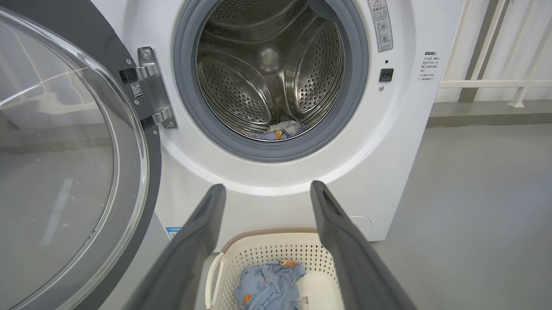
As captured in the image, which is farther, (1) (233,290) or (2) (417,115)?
(1) (233,290)

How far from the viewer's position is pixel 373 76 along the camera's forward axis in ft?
1.21

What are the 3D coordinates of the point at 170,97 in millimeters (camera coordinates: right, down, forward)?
(-180, -97, 365)

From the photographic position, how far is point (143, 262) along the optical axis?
0.58 m

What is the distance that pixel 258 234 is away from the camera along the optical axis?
49.7cm

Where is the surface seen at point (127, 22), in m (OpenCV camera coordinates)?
(-0.211, -0.188, 0.293)

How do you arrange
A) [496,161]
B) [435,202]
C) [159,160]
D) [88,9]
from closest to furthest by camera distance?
[88,9] < [159,160] < [435,202] < [496,161]

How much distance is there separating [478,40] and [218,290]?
1.73 metres

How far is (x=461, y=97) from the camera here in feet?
4.68

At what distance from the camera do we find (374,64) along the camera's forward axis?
0.36 m

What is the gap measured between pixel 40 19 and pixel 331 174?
0.47m

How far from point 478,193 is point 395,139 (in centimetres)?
61.8

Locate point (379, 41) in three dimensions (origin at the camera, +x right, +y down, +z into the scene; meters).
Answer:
(0.165, -0.180, 0.338)

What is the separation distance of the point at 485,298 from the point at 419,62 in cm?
54.2

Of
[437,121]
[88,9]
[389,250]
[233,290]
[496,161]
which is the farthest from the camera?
[437,121]

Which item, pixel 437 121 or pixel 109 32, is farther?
pixel 437 121

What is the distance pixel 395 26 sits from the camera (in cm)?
32.6

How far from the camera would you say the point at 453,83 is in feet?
4.01

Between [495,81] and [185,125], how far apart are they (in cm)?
175.3

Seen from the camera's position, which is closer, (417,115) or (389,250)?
(417,115)

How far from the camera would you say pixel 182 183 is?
44.5 centimetres

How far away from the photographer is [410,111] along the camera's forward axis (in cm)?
38.7

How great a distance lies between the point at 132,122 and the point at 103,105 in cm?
3.4
